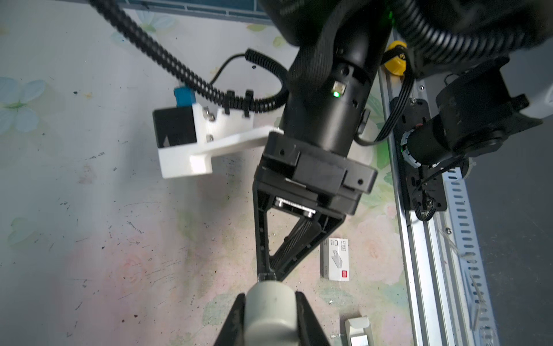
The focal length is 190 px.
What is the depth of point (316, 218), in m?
0.13
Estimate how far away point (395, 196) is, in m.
0.33
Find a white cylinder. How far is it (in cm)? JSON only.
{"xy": [271, 310], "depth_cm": 7.5}
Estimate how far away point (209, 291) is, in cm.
26.9
